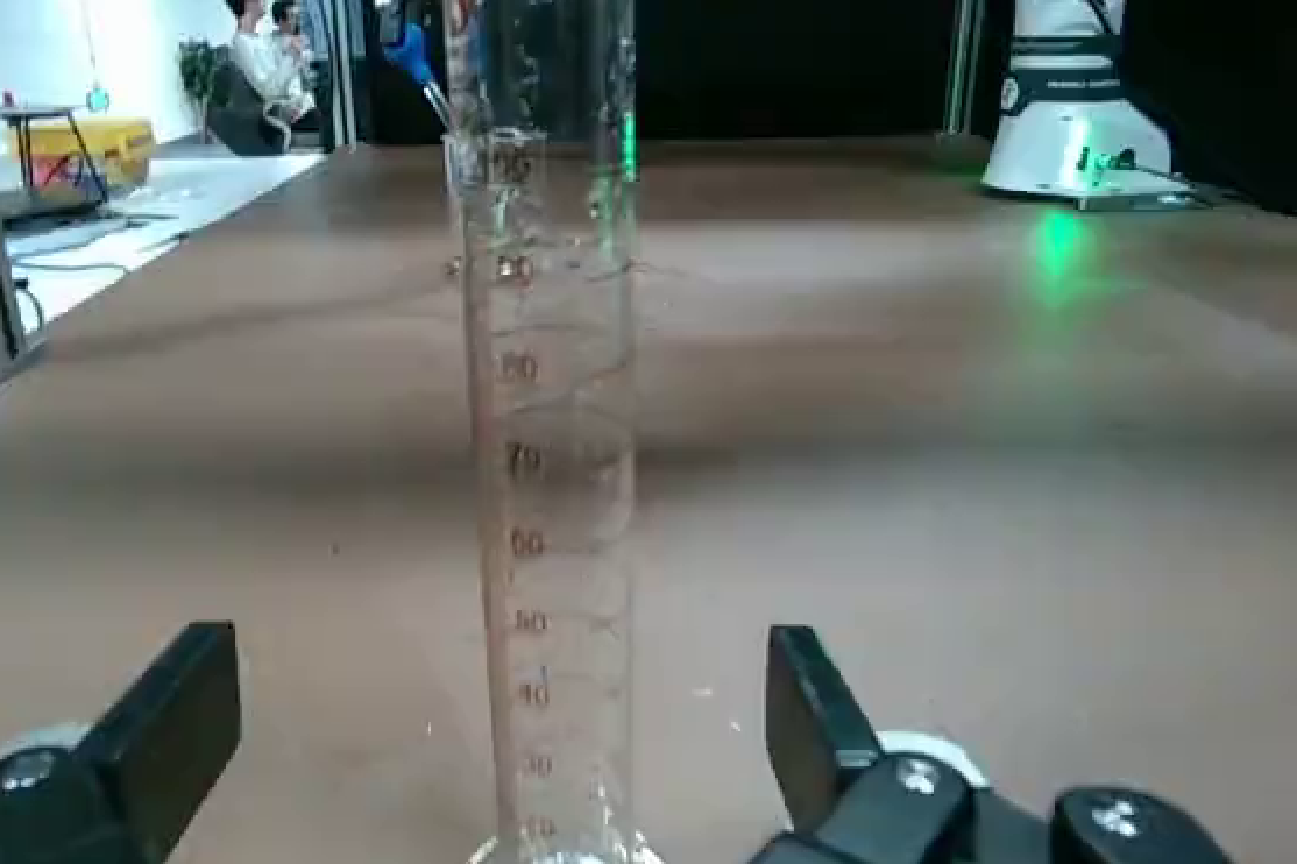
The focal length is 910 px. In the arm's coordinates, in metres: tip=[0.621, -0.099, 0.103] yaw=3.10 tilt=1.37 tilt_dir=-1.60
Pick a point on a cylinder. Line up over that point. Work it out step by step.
Cylinder: at (560, 471)
Spot straight below the gripper: (508, 636)
Gap right in the picture ≈ 0.010 m
Gap up in the picture ≈ 0.007 m
Picture right, in the arm's axes = (cos(yaw), sin(yaw)) = (cos(3.10), sin(3.10)) = (-0.999, 0.042)
Picture up, in the arm's axes = (-sin(yaw), cos(yaw)) = (-0.042, -0.999)
Move = gap right × picture right + gap up × picture up = 0.010 × (-0.999, 0.042) + 0.007 × (-0.042, -0.999) = (-0.010, -0.007) m
Goal = tip + move = (0.621, -0.099) + (-0.010, -0.007) = (0.611, -0.106) m
Length of the move = √((-0.010)² + (-0.007)²) = 0.012 m
Lined up already (within 0.02 m)? 0.012 < 0.02, so yes
